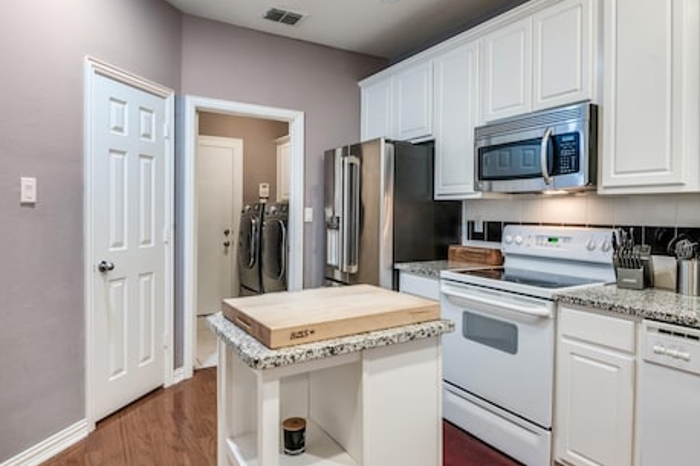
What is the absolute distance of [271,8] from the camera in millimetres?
3198

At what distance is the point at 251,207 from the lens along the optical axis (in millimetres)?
5065

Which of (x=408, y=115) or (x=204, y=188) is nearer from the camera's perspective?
(x=408, y=115)

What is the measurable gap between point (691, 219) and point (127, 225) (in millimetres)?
3080

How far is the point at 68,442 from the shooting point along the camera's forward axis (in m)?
2.43

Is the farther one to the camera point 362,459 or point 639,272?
point 639,272

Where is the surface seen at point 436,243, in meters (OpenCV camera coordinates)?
(0.64, 0.08, 3.33)

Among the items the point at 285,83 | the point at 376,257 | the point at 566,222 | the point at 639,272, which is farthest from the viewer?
the point at 285,83

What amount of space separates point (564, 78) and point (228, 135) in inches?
152

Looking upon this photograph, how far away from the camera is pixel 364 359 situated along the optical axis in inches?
50.7

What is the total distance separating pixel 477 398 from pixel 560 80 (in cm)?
175

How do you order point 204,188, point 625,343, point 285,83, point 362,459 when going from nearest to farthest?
point 362,459 < point 625,343 < point 285,83 < point 204,188

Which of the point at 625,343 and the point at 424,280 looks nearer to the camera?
the point at 625,343

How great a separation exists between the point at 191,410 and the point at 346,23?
9.62 feet

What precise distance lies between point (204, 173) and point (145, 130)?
7.15ft

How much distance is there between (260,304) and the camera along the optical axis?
1429 mm

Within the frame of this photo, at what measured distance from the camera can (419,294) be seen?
116 inches

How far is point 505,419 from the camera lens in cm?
229

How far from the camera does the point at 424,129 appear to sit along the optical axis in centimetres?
329

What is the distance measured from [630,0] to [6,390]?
3376 mm

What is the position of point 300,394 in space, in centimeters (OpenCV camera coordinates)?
(-17, 57, 161)

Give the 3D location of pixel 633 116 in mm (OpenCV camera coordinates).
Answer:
(1306, -535, 2050)

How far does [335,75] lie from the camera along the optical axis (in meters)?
3.96
